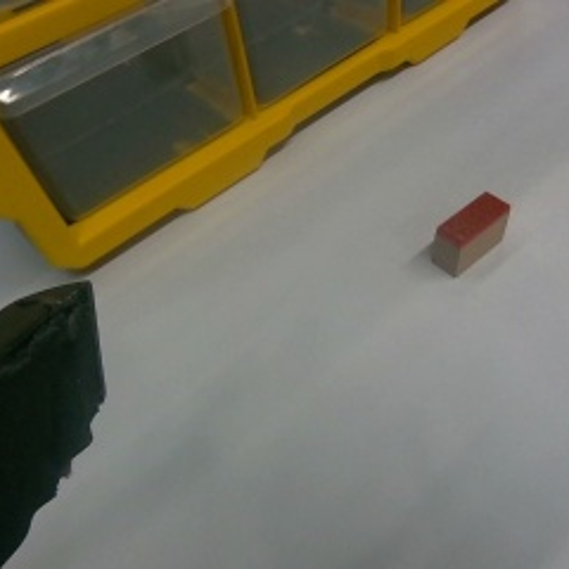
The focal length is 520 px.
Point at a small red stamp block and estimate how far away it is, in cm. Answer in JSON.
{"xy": [470, 231], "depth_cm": 22.8}
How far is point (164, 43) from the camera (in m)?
0.234
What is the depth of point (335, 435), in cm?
20.2
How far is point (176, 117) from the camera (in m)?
0.260
